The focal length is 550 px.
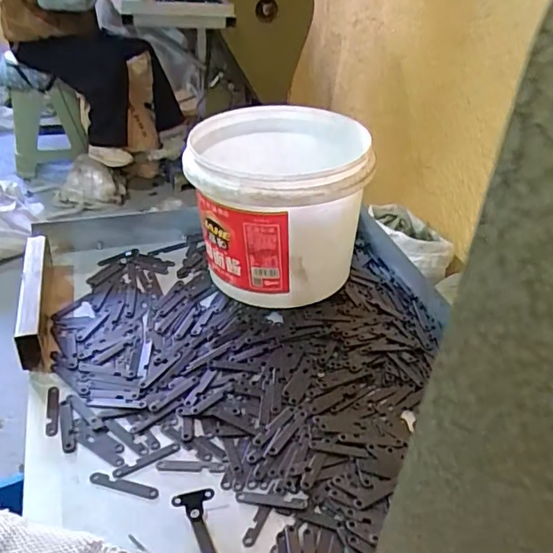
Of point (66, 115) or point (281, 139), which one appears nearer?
point (281, 139)

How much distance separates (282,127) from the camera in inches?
25.19

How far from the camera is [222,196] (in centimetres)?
50.4

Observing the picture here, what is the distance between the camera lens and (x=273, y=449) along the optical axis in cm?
43.0

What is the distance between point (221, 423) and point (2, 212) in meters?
1.851

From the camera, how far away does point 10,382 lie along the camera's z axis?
1477 millimetres

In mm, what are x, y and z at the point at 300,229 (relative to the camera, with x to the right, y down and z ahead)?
(23, -44, 520)

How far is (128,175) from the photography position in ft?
8.140

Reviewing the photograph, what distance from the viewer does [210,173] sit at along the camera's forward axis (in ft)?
1.665

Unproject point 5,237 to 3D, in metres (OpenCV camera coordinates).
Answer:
(-0.944, -0.137, 1.932)

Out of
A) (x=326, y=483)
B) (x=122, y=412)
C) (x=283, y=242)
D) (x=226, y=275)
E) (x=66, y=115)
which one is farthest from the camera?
(x=66, y=115)

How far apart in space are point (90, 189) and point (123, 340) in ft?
6.410

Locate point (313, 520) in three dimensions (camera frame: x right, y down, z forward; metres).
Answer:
(0.026, 0.172, 0.387)

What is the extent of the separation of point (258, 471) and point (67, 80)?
234.7 centimetres

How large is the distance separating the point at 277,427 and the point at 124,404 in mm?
130

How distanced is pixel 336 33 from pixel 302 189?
2040 mm

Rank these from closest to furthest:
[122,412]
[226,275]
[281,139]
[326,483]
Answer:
[326,483] → [122,412] → [226,275] → [281,139]

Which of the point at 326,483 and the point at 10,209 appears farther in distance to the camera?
the point at 10,209

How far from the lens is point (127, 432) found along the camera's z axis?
1.449 feet

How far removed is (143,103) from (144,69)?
159mm

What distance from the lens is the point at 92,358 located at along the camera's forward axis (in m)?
0.505

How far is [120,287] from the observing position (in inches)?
23.43

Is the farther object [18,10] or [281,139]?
[18,10]
